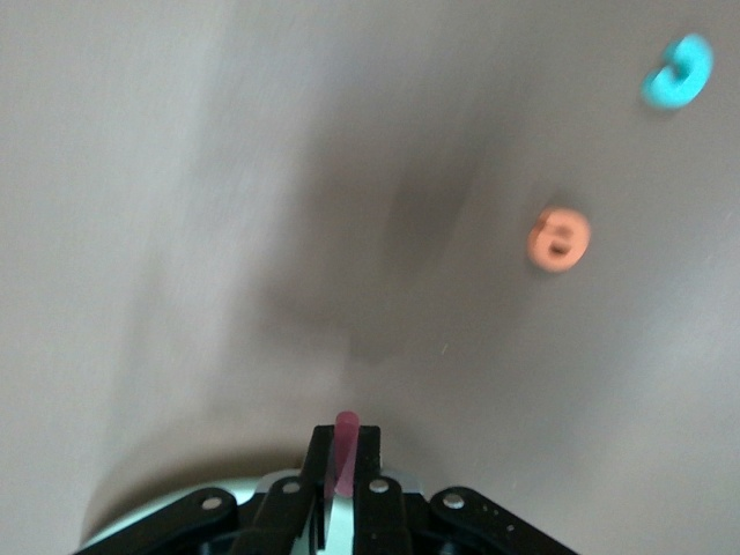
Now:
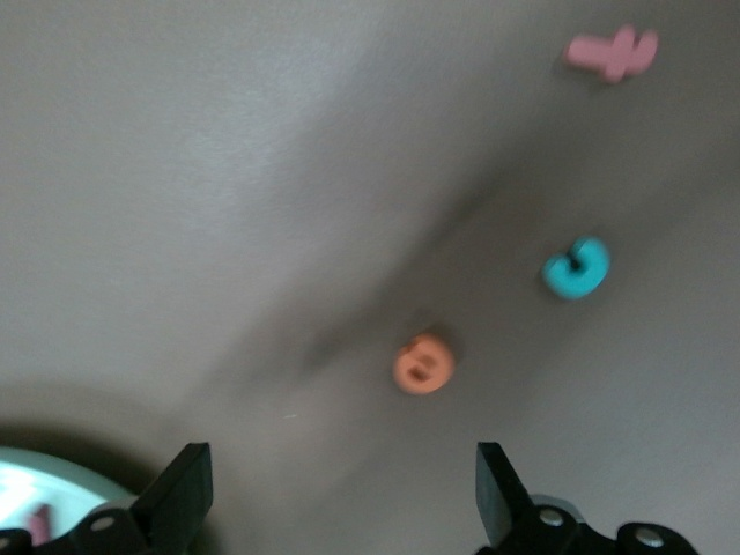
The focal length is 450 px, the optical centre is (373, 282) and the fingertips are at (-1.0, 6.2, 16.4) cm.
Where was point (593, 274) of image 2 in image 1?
[700, 70]
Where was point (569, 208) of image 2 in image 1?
[648, 16]
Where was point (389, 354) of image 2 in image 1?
[520, 242]
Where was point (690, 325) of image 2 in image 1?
out of view
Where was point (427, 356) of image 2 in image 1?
[560, 227]
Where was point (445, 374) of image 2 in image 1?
[584, 236]
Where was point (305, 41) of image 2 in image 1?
out of view
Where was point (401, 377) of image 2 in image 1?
[544, 259]
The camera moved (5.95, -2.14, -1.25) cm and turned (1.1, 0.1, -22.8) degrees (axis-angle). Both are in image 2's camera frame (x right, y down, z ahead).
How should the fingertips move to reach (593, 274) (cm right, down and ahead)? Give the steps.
Match in image 1: (700, 70)
Lens distortion: small
With the camera's turn undone = (700, 70) rotated by (-1.1, -0.1, 22.8) degrees = (751, 222)
Parallax in x = 751 − 593 = 158 px
Pixels from centre = 751 − 373 = 378 px
Depth = (focal length × move right − pixels from centre × move ahead) ÷ parallax = (450 × 5.95 − 378 × (-1.25)) ÷ 158 = (2677.5 − (-472.5)) ÷ 158 = 3150 ÷ 158 = 19.9 cm
Right of the camera = (x − centre x) × depth ÷ focal length = (593 − 373) × 19.9 ÷ 450 = 9.7 cm
Down from the camera = (y − centre y) × depth ÷ focal length = (274 − 282) × 19.9 ÷ 450 = -0.4 cm
Offset = (right, down, depth) − fingertips = (9.7, -0.4, 19.9) − (-1.0, 6.2, 16.4) = (10.7, -6.6, 3.5) cm
Between the fingers? no
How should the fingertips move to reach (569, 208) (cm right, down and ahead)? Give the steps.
Match in image 1: (648, 16)
Lens distortion: small
With the camera's turn undone = (648, 16) rotated by (-1.1, -0.1, 22.8) degrees = (724, 153)
Parallax in x = 724 − 569 = 155 px
Pixels from centre = 724 − 373 = 351 px
Depth = (focal length × move right − pixels from centre × move ahead) ÷ parallax = (450 × 5.95 − 351 × (-1.25)) ÷ 155 = (2677.5 − (-438.75)) ÷ 155 = 3116.25 ÷ 155 = 20.1 cm
Right of the camera = (x − centre x) × depth ÷ focal length = (569 − 373) × 20.1 ÷ 450 = 8.8 cm
Down from the camera = (y − centre y) × depth ÷ focal length = (208 − 282) × 20.1 ÷ 450 = -3.3 cm
Offset = (right, down, depth) − fingertips = (8.8, -3.3, 20.1) − (-1.0, 6.2, 16.4) = (9.8, -9.5, 3.7) cm
Between the fingers? no
